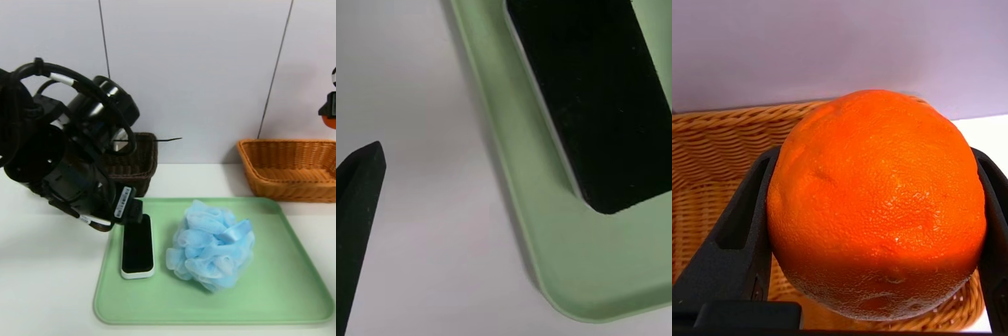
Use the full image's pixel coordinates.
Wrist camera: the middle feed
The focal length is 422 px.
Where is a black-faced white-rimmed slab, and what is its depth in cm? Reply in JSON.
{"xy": [595, 73], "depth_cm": 20.1}
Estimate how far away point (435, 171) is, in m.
0.247
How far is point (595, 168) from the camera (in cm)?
20.8
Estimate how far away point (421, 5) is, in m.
0.231
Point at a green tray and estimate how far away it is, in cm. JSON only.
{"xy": [614, 270], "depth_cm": 25.0}
